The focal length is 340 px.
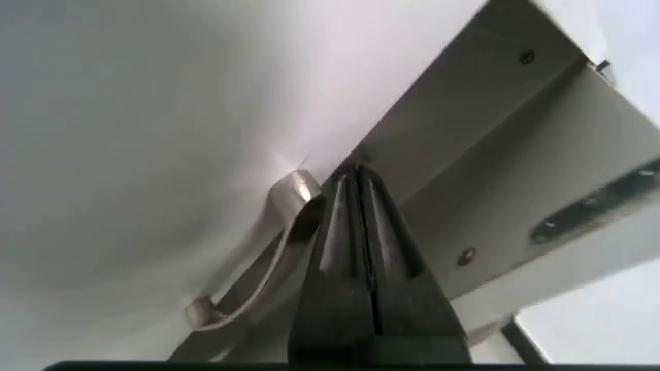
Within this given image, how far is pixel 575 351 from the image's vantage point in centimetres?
99.3
